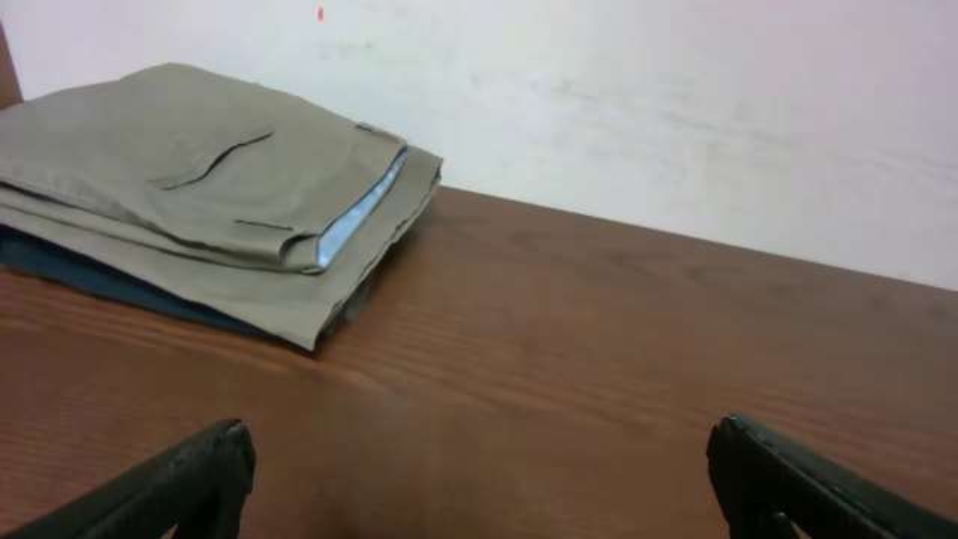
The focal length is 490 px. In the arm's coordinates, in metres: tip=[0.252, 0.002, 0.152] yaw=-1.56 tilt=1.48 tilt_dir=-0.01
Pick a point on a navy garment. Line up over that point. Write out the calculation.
Navy garment: pixel (32, 255)
Where the gripper would land: below the picture
Gap right in the picture ≈ -0.275 m
Gap up in the picture ≈ 0.217 m
Picture right, in the arm's axes = (cos(yaw), sin(yaw)) = (cos(-1.56), sin(-1.56)) = (0.011, -1.000)
Picture up, in the arm's axes = (-sin(yaw), cos(yaw)) = (1.000, 0.011)
Move = gap right * picture right + gap up * picture up = -0.275 * (0.011, -1.000) + 0.217 * (1.000, 0.011) = (0.214, 0.277) m
Target = tip + move = (0.252, 0.002) + (0.214, 0.277) = (0.466, 0.279) m
Length of the move = sqrt(0.214^2 + 0.277^2) = 0.350 m
Lined up before the move (within 0.02 m)? 0.350 >= 0.02, so no
